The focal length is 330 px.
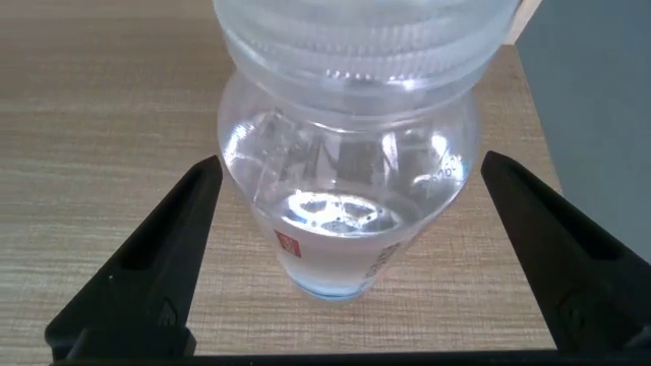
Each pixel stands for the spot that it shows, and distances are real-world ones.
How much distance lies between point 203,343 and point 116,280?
13.9 cm

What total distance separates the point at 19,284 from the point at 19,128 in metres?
0.126

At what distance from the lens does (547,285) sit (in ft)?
0.277

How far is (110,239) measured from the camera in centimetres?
21.1

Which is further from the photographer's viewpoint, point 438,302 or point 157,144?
point 157,144

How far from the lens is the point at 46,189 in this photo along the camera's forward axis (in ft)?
0.745

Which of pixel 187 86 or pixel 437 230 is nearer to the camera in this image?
pixel 437 230

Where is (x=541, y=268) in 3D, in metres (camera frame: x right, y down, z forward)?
(0.057, 0.024, 0.086)

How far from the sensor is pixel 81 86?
0.269 meters

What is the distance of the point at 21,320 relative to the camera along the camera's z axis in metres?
0.189

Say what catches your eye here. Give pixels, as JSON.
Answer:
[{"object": "bottle", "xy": [346, 203]}]

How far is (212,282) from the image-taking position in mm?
200

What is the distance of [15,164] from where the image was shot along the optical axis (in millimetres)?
236

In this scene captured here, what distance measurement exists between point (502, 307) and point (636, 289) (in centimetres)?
14.9

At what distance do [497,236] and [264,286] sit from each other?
0.507 feet

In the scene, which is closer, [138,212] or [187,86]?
[138,212]

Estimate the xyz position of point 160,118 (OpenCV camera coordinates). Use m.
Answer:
(-0.130, -0.048, 0.254)

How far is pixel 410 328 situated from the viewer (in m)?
0.191
